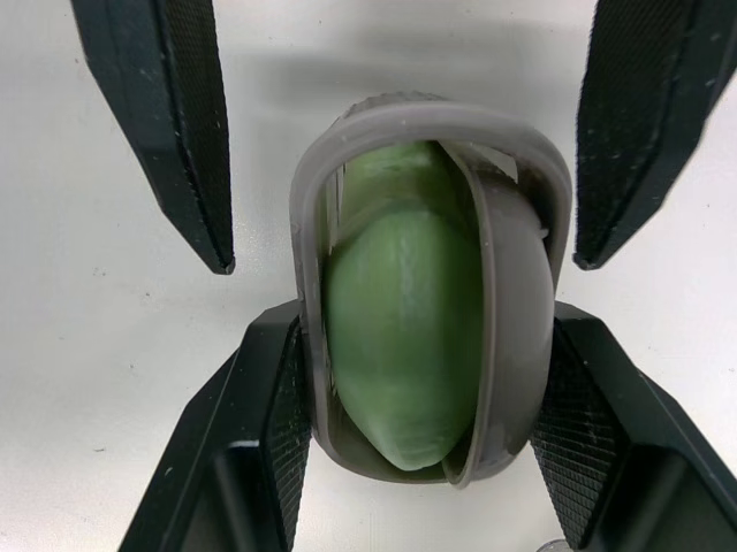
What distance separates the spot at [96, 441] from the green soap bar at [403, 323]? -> 106 mm.
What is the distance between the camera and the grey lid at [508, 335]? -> 61 mm.
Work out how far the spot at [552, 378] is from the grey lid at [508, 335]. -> 18 mm.
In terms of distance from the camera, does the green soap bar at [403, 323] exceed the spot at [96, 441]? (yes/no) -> No.
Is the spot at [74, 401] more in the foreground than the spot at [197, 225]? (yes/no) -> No.
